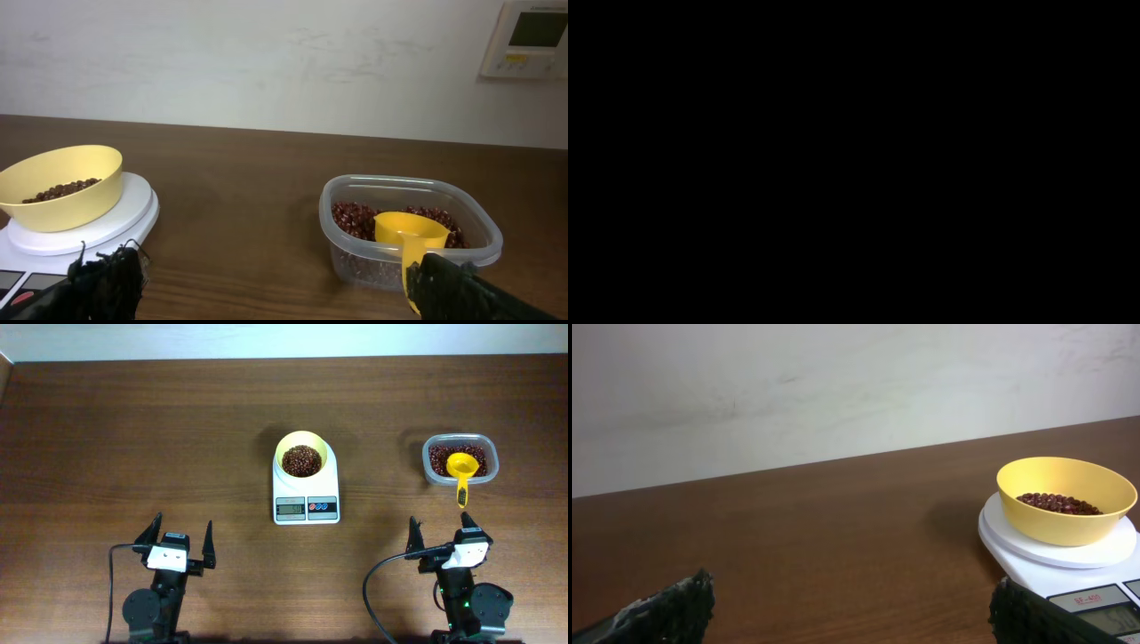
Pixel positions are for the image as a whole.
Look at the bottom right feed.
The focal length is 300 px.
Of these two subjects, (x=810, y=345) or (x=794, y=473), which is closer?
(x=810, y=345)

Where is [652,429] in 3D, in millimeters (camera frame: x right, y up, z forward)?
(-376, 101, 555)

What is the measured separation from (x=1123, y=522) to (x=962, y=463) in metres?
0.269

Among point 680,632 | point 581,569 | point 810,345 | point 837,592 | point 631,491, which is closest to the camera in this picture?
point 680,632

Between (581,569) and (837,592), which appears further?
(581,569)

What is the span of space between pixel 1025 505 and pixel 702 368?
536mm

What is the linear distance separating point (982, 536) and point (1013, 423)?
0.401 m

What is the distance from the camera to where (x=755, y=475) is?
60.2cm

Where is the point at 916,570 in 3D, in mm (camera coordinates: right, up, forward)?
(67, -96, 333)

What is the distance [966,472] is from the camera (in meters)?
0.524

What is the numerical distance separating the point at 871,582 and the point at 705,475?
448mm

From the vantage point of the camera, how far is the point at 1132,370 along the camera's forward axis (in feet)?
2.024

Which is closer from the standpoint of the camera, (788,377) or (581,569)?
(581,569)

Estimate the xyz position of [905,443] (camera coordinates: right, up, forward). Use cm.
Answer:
(10.5, 8.6, 63.3)

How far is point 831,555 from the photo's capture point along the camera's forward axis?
0.369 metres

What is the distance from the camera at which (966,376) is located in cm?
58.2

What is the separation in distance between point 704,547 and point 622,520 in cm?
20.2

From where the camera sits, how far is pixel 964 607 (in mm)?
283

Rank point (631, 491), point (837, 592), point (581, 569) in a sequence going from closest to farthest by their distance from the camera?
point (837, 592) → point (581, 569) → point (631, 491)

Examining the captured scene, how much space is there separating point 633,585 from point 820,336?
0.459 meters

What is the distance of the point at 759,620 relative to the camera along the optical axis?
0.967ft

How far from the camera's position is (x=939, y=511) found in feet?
1.397

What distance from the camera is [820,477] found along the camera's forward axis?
56.5cm
